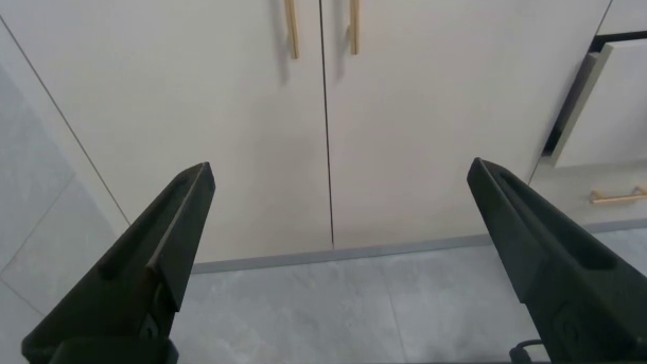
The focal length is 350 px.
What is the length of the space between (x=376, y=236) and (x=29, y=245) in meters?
0.597

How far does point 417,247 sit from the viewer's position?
87.1cm

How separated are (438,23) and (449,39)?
0.099 ft

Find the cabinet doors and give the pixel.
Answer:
(318, 119)

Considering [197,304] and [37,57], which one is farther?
[197,304]

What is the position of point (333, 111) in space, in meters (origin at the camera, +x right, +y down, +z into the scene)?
(0.015, -0.109, 0.540)

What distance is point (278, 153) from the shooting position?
57.7 cm

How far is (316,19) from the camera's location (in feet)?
1.473

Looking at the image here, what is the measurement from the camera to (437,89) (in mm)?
538

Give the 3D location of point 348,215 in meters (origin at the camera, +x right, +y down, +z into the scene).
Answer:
(0.050, 0.069, 0.699)

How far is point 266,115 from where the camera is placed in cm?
52.8

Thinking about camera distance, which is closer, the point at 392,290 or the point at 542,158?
the point at 542,158

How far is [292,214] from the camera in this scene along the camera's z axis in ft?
2.212

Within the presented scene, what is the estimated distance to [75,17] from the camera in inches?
15.92

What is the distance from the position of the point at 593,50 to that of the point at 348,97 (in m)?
0.386

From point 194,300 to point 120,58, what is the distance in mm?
554

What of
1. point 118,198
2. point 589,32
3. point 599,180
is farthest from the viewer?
point 599,180

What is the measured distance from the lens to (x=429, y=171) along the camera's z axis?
644 mm
